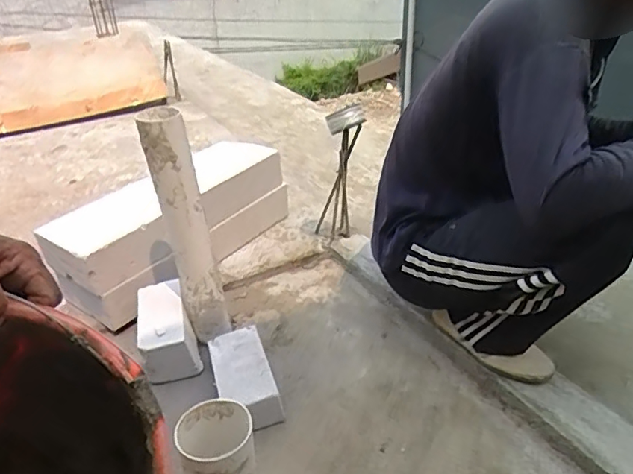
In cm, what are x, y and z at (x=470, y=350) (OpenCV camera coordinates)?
(29.4, 21.7, 98.4)

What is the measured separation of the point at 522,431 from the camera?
0.888 meters

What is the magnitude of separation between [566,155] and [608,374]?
0.564 m

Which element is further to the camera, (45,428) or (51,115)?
(51,115)

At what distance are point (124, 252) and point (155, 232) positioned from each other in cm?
8.2

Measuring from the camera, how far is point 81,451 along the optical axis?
51.1cm

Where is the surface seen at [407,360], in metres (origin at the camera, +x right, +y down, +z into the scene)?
(0.188, 0.255, 1.062)

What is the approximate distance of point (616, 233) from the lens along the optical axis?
2.206 ft

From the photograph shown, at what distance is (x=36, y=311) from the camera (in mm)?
392

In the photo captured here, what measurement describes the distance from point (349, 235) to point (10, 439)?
100.6 cm

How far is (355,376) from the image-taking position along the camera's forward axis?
39.80 inches

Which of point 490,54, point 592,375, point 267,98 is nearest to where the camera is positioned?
point 490,54

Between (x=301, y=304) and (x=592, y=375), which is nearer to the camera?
(x=592, y=375)

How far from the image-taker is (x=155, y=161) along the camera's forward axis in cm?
88.6

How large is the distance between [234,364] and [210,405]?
1.038ft

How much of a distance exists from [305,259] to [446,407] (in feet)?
1.813

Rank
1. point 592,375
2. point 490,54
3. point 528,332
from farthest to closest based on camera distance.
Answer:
1. point 592,375
2. point 528,332
3. point 490,54

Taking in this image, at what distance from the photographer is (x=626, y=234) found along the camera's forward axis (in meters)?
0.677

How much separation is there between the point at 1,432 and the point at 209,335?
1.903ft

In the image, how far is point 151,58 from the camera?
2712mm

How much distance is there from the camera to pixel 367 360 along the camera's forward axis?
1050 mm

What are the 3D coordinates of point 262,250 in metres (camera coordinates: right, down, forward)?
(-0.148, 0.036, 1.408)

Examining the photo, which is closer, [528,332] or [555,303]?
[555,303]
